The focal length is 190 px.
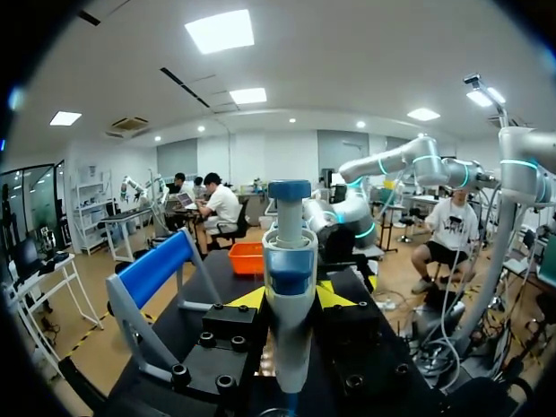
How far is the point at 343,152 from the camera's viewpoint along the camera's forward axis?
17.956 feet

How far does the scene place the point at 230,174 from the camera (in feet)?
18.459

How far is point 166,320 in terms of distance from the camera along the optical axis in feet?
1.430

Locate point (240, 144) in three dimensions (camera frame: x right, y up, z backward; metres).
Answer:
(-1.105, 1.876, -5.331)

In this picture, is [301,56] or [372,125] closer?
[301,56]

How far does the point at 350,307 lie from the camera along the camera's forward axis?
74 millimetres

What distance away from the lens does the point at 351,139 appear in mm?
5391

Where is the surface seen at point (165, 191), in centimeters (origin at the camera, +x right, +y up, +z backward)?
(-201.7, 32.3, -298.1)

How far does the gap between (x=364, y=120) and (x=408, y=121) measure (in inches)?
48.93

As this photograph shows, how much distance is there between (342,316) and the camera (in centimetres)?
6.7

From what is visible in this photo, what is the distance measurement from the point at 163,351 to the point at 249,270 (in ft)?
1.788

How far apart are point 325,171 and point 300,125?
5.179 ft

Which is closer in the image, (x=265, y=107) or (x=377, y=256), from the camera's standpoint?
(x=377, y=256)

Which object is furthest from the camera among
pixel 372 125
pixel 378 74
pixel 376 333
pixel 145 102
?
pixel 372 125

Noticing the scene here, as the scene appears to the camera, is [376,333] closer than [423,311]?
Yes

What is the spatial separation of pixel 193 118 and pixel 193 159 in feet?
6.878

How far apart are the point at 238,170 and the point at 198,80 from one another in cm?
343.5

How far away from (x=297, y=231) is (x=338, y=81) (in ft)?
10.474

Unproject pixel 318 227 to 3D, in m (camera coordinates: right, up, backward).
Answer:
(0.109, -0.050, -0.499)

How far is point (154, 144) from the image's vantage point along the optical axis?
5.123 metres

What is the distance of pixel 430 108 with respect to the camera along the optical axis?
2.551 m

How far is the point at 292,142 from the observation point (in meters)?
5.386

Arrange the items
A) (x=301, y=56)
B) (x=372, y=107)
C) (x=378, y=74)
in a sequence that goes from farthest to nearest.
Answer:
(x=372, y=107) > (x=378, y=74) > (x=301, y=56)
